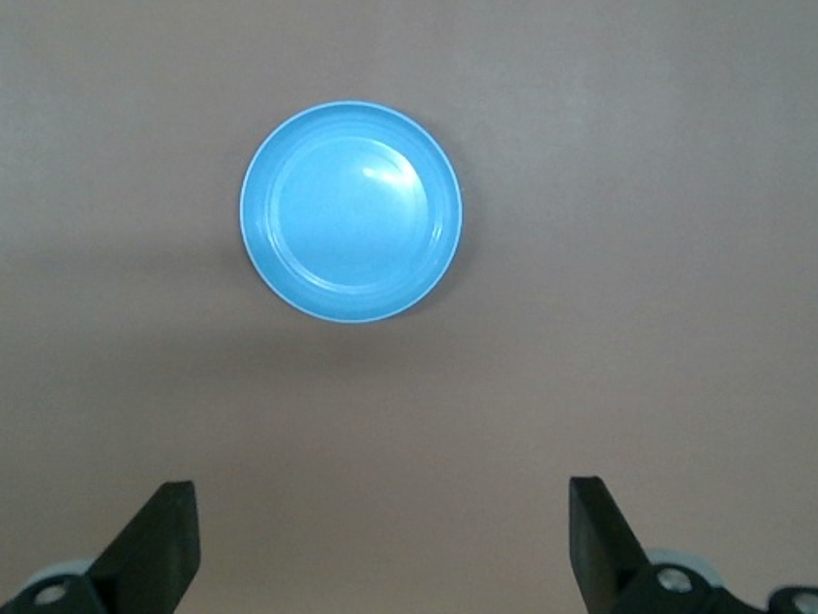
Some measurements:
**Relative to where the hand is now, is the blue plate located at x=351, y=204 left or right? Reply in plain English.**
Confirmed: left.

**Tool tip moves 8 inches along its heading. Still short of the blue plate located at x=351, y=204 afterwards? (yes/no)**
Yes.

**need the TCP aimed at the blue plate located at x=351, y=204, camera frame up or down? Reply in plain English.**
Needs to go up.

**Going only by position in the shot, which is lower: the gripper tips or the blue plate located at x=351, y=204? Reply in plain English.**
The gripper tips are lower in the shot.

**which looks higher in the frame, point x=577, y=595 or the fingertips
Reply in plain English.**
In the frame, the fingertips appear higher than point x=577, y=595.

